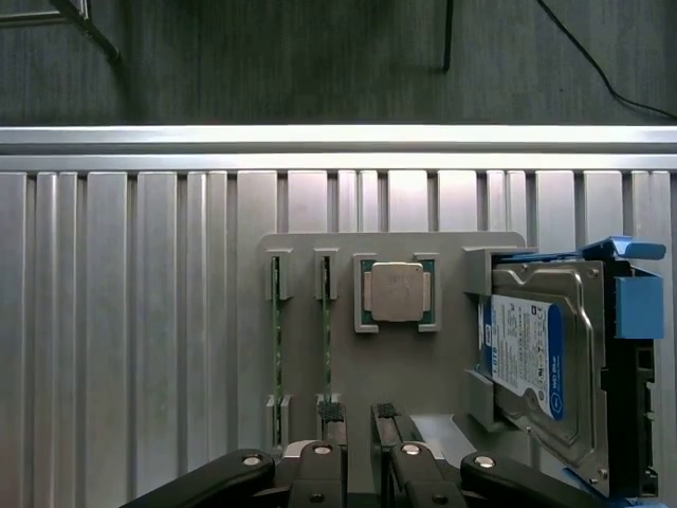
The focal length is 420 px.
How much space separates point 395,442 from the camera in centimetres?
11.8

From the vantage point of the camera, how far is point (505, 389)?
0.882 feet

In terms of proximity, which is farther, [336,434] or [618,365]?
[618,365]

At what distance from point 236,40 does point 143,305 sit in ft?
3.601

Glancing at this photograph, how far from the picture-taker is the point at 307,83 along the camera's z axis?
1.187 meters

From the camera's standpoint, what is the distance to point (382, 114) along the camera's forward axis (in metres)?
1.189

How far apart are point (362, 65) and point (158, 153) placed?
39.83 inches

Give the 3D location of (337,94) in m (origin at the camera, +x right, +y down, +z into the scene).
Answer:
(0.001, -0.469, 1.188)

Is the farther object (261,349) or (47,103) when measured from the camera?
(47,103)

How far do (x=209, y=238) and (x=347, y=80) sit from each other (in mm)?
1004

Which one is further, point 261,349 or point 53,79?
point 53,79

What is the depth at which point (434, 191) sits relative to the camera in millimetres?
336

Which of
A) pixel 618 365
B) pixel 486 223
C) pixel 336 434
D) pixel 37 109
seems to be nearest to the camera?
pixel 336 434

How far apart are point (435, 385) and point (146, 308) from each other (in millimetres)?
233

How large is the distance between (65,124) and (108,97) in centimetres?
14.3

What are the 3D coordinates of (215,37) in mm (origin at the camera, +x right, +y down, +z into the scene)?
(-352, -636, 1188)

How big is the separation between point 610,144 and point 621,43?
122.7 cm

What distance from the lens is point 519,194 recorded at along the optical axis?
0.334 metres

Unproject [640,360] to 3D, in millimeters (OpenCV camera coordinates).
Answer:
(129, 43, 176)

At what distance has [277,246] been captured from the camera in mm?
323

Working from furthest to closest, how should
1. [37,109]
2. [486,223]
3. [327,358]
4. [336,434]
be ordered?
[37,109], [486,223], [327,358], [336,434]

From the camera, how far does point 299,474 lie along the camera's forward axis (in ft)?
0.313

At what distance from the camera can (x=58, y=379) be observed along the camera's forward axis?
0.323m
